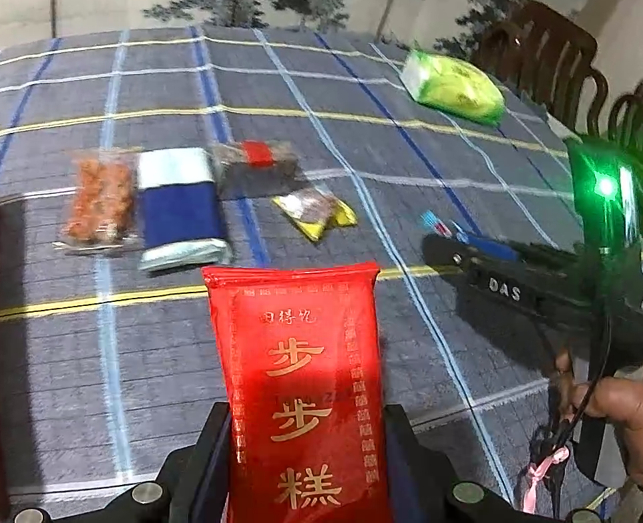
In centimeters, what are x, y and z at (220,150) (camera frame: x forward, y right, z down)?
(28.6, -7.2, -8.2)

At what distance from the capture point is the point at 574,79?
138.7 cm

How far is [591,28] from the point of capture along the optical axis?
2.019 m

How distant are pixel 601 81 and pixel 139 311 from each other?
188.6cm

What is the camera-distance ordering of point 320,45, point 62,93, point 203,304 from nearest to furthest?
point 203,304 < point 62,93 < point 320,45

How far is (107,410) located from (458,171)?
39.6 centimetres

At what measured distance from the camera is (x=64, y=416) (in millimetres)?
171

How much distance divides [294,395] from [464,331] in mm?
201

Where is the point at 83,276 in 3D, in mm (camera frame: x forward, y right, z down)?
(228, -149, 6)

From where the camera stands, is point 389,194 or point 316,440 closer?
point 316,440

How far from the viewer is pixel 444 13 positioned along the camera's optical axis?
3.938ft

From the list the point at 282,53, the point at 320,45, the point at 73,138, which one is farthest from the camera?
the point at 320,45

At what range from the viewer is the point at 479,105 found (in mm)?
516

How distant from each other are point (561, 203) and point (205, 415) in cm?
48.8

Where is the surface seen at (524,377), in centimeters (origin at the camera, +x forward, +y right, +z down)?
(26.7, 15.0, 8.1)

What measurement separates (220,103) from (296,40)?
10.86 inches

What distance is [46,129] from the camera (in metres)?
0.314

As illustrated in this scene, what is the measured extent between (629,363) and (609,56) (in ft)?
9.582

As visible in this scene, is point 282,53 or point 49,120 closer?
point 49,120

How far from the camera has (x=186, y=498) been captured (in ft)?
0.222

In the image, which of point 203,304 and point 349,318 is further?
point 203,304

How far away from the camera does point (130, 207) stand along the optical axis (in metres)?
0.258

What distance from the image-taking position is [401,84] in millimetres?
559
